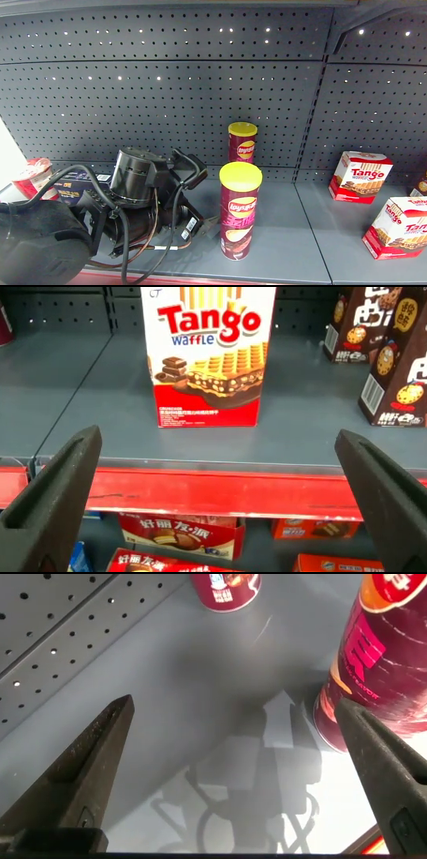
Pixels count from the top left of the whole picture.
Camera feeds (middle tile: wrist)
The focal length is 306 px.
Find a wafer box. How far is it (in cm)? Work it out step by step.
Pixel: (208, 353)
Edge pixels: (147, 352), (266, 352)
Size in pixels = 266 − 147 = 119 px
True size ≈ 9.5 cm
Distance = focal length × true size ÷ size in pixels = 306 × 9.5 ÷ 119 = 24.4 cm
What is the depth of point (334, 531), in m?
0.605
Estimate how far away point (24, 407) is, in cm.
31.4
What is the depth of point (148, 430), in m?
0.283
